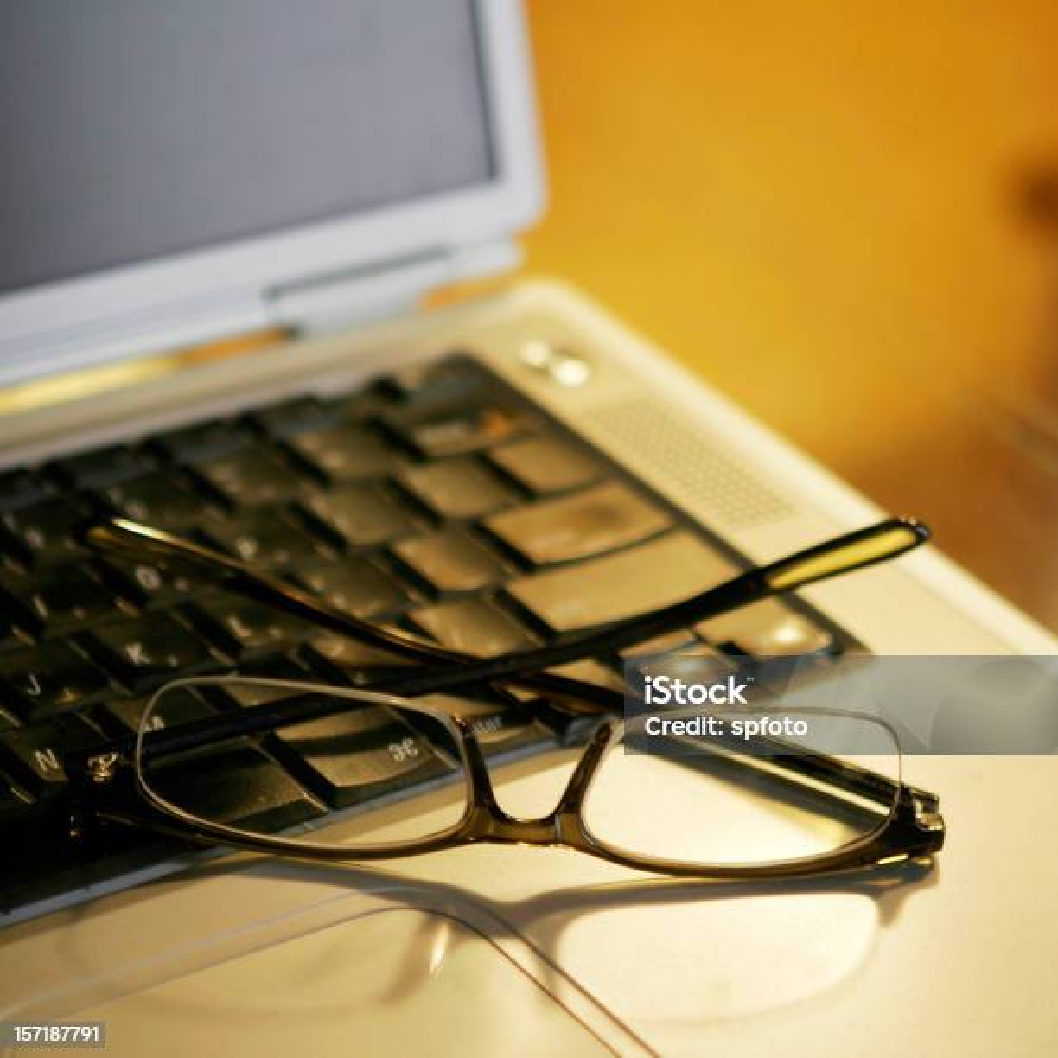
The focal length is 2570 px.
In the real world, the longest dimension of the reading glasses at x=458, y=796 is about 13.1 centimetres.
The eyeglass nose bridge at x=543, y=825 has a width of 1.8 centimetres.
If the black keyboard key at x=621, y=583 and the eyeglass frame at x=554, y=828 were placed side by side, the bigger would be the eyeglass frame.
